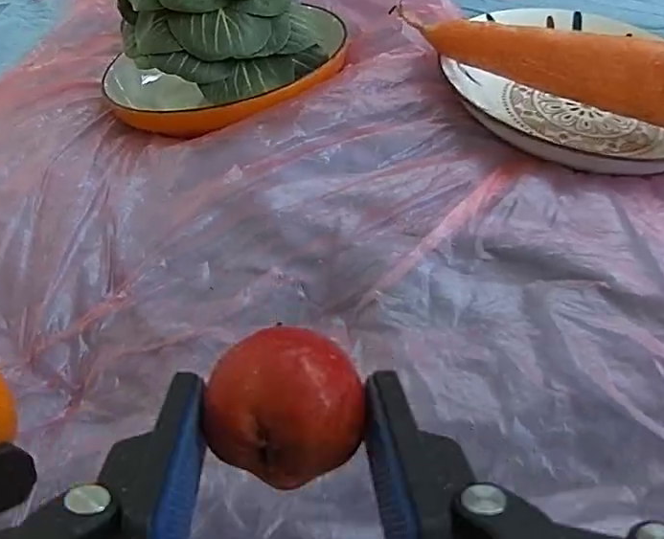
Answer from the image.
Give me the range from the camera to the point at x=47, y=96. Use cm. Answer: Looking through the camera, the point at x=47, y=96 is about 39.4 centimetres away.
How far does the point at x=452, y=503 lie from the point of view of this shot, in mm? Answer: The camera sees the point at x=452, y=503 at a depth of 82 millimetres.
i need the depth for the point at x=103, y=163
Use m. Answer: The depth of the point at x=103, y=163 is 0.325 metres.
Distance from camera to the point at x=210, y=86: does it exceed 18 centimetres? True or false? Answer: true
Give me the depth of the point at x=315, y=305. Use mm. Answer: The distance between the lens and the point at x=315, y=305 is 238 millimetres.
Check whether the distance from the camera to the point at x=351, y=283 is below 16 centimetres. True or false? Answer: false
